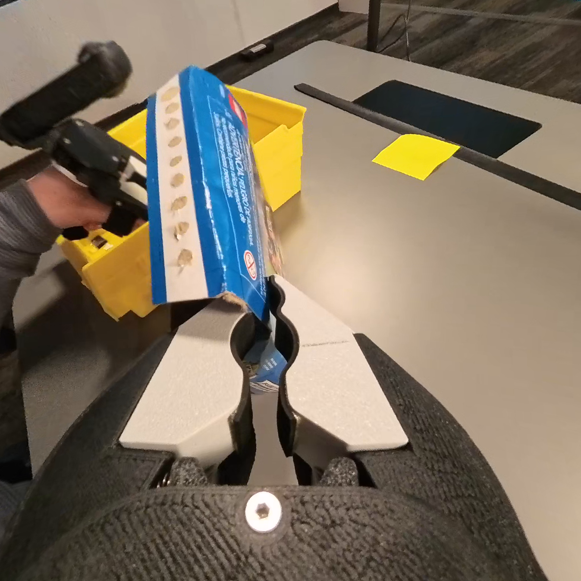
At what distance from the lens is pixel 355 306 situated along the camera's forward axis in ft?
1.000

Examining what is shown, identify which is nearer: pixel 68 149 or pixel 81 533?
pixel 81 533

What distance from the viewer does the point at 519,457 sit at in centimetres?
21.7

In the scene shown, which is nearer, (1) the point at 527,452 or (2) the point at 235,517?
(2) the point at 235,517

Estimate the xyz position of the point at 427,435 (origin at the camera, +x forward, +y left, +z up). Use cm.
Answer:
(6.7, -3.0, -3.2)

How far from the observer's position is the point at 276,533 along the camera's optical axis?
46 mm

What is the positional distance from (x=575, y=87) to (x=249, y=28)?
229.3 centimetres

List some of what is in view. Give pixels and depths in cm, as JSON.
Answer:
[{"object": "dark mat", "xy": [451, 115], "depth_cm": 47.1}, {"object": "blue cardboard box", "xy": [203, 185], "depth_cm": 10.7}, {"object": "grey table", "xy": [451, 294], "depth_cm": 30.0}]

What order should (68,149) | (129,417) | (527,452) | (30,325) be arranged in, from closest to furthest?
(129,417)
(527,452)
(68,149)
(30,325)

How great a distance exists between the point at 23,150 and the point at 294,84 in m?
2.527

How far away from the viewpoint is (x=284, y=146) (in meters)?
0.335

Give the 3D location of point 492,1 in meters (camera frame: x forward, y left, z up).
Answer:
(2.508, -1.498, 2.160)

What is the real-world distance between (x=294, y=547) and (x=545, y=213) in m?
0.413

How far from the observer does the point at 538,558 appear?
0.186m

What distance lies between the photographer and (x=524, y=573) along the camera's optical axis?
0.047 metres

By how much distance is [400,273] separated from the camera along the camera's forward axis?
0.320 meters

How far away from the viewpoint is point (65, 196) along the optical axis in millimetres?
275

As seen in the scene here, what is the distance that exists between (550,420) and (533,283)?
0.409ft
